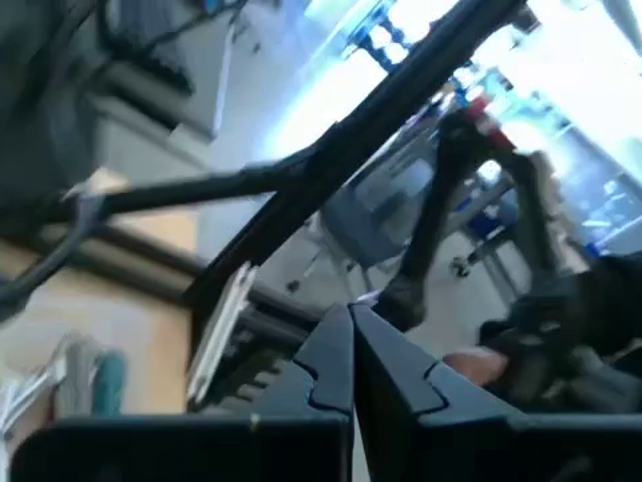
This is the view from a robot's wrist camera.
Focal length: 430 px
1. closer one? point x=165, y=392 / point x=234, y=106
Point x=165, y=392
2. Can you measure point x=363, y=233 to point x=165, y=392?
1.87 m
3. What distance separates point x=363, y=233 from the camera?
2.26 m
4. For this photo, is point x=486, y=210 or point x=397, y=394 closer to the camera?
Point x=397, y=394
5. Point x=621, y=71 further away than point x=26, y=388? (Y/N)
Y
